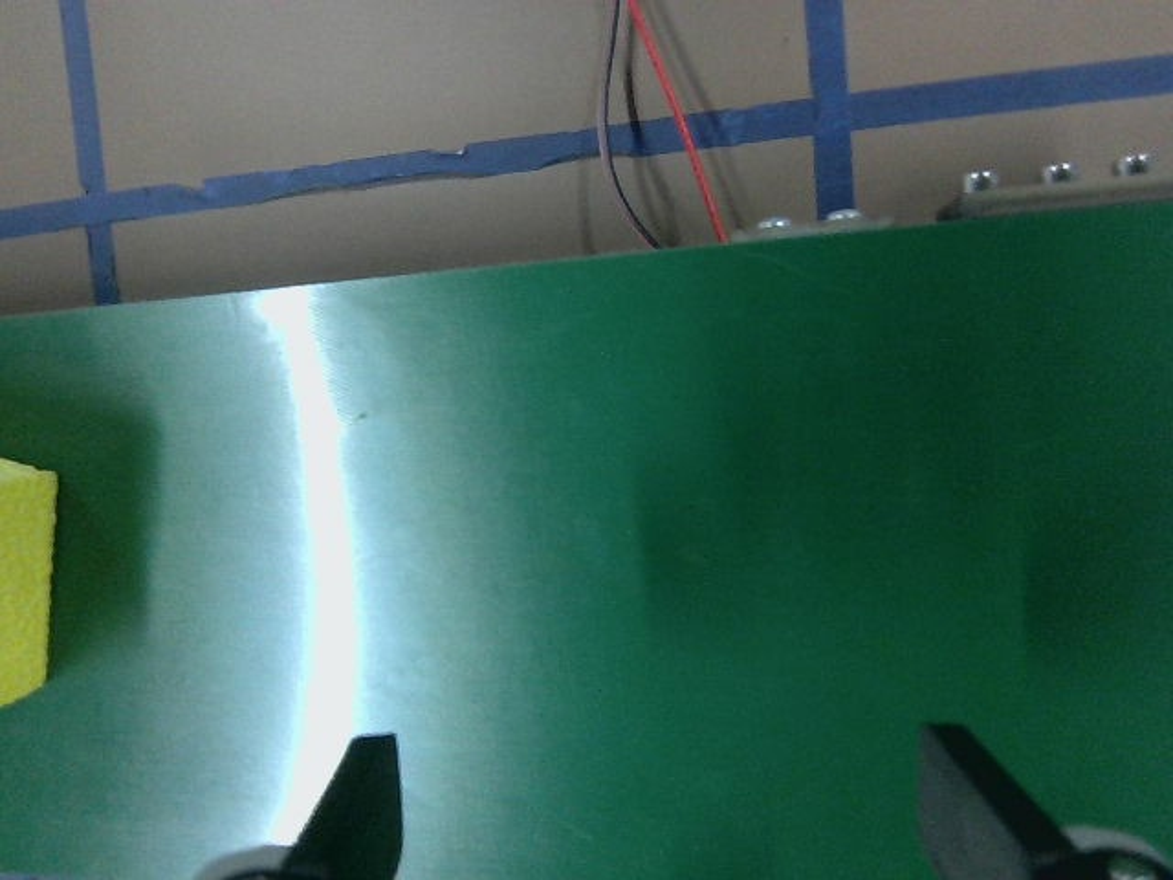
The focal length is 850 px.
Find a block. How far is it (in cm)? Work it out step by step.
Pixel: (21, 576)
Edges: (29, 466), (29, 693)
Size in pixels = 693 - 466 = 227 px
Physical size ≈ 6.1 cm
Depth = focal length · physical size / size in pixels = 850 · 6.1 / 227 = 22.8 cm
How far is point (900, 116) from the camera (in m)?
0.229
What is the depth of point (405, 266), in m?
0.265
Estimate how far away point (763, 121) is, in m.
0.237
